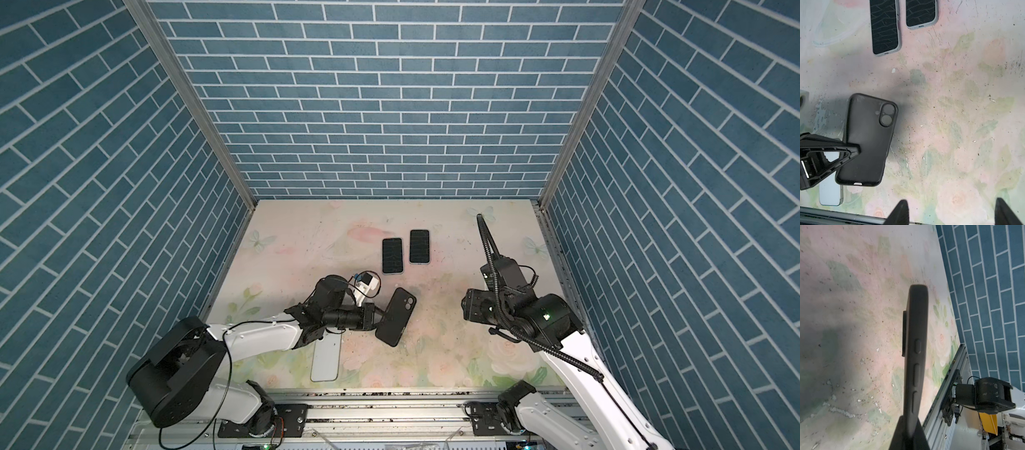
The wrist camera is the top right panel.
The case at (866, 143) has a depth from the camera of 29.1 cm.
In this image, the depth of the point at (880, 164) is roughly 29.6 cm.
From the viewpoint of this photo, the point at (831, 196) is 44.7 cm away.
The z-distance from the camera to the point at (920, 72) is 35.4 cm.
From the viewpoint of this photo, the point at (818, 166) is 26.9 cm away.
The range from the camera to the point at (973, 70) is 29.6 cm.
